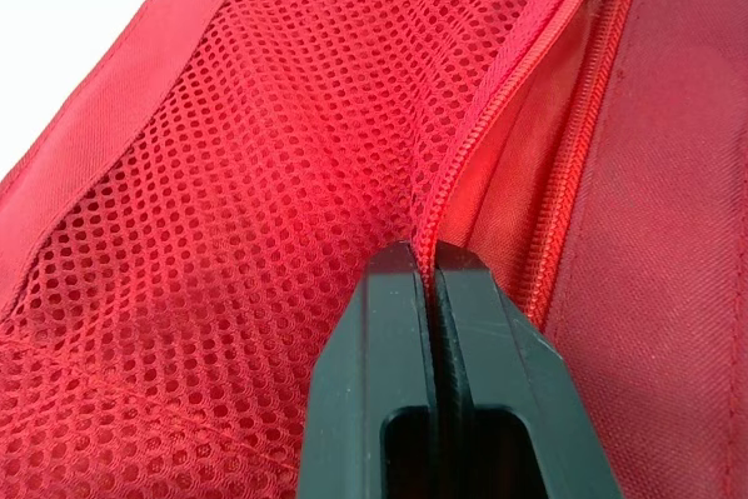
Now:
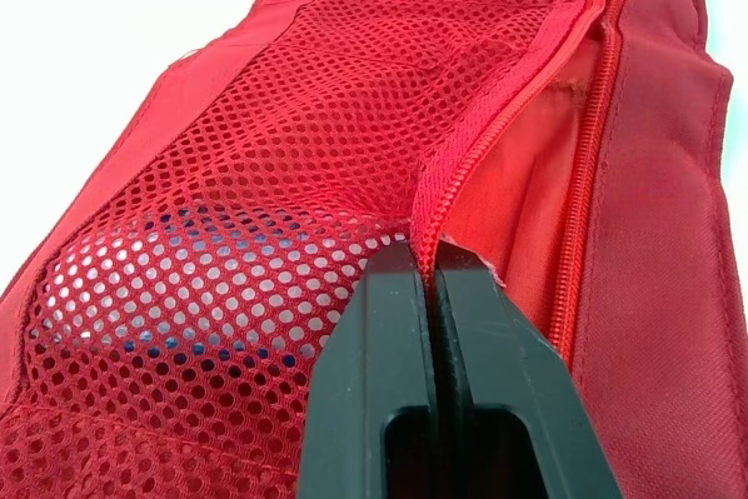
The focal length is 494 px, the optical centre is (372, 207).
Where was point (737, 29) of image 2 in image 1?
out of view
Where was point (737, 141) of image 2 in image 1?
out of view
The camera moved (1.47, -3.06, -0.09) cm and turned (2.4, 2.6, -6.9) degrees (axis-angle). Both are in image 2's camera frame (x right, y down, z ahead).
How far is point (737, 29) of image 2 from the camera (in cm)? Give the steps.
Same point in image 1: out of view, so can't triangulate
Estimated depth ≈ 16.4 cm
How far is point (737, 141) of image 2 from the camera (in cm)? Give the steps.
Same point in image 1: out of view, so can't triangulate
Estimated depth ≈ 13.1 cm
